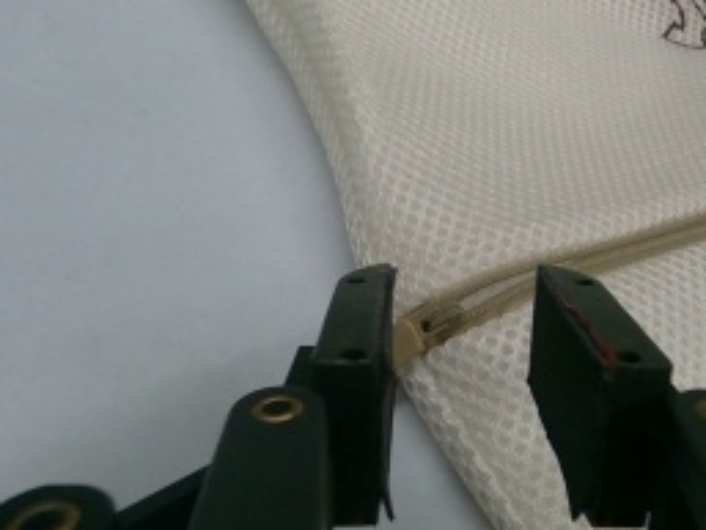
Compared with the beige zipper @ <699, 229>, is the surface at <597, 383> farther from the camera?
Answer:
no
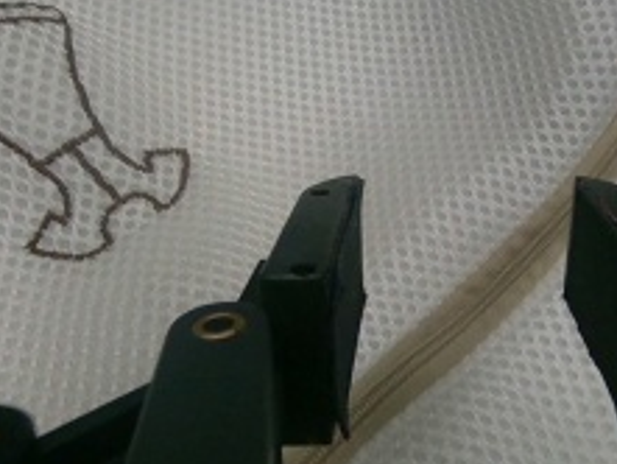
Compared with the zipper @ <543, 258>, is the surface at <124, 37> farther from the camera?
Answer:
yes
